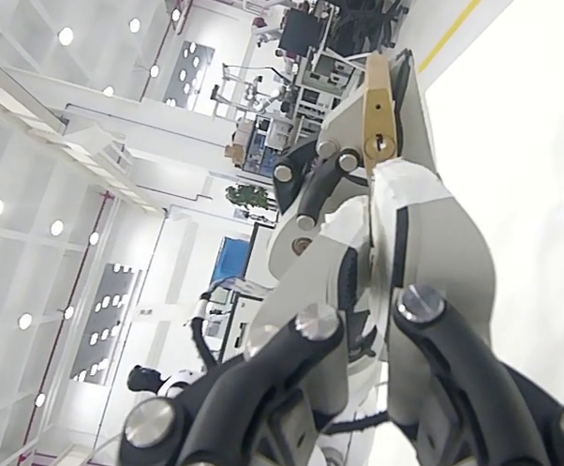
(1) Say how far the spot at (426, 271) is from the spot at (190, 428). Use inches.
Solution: 2.6 in
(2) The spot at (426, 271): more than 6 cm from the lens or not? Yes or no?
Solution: yes
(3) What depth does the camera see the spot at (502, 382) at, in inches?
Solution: 3.4 in
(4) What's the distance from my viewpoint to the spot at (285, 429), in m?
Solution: 0.099 m
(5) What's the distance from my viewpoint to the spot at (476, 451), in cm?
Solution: 7.9 cm
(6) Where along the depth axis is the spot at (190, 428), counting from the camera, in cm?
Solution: 9.4 cm
